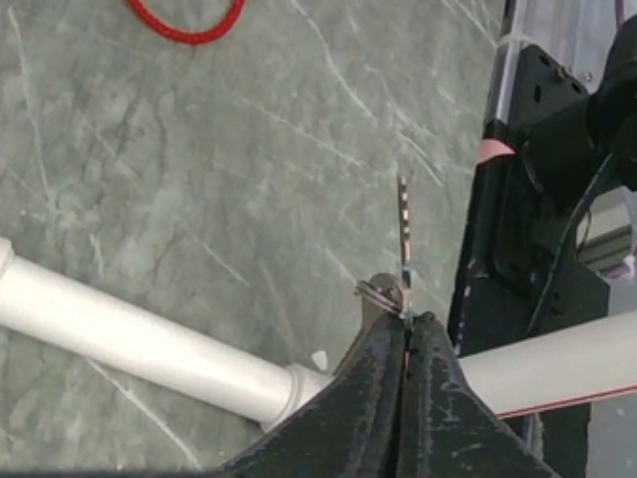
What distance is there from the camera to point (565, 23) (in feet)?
2.088

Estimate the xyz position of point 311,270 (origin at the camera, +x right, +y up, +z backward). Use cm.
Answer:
(-0.2, -1.6, -42.1)

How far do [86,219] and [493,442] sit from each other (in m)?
0.303

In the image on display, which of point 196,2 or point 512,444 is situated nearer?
point 512,444

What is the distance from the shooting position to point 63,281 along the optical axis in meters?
0.323

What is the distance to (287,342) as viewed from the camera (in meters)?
0.400

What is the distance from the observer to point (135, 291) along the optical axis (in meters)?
0.366

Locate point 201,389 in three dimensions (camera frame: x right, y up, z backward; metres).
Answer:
(-0.046, -0.061, -0.345)

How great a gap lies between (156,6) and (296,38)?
8.2 centimetres

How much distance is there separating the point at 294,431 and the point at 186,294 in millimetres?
291

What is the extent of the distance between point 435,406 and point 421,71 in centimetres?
44.4

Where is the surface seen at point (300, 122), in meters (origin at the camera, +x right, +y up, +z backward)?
(-0.008, 0.063, -0.449)

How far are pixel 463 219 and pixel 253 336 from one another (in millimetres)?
169

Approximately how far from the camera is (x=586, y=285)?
54.1 cm

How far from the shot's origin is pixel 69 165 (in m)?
0.369

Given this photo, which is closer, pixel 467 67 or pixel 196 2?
pixel 196 2

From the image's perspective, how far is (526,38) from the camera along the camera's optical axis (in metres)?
0.594

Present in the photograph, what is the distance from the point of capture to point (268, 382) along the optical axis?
0.355m

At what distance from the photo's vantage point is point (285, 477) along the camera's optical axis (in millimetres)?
79

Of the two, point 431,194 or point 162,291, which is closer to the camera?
point 162,291

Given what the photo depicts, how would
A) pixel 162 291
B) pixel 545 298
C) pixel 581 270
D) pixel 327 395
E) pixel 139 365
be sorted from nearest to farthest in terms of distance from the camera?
pixel 327 395 → pixel 139 365 → pixel 162 291 → pixel 545 298 → pixel 581 270

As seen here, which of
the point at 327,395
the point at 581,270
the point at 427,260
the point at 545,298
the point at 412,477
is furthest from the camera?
the point at 581,270
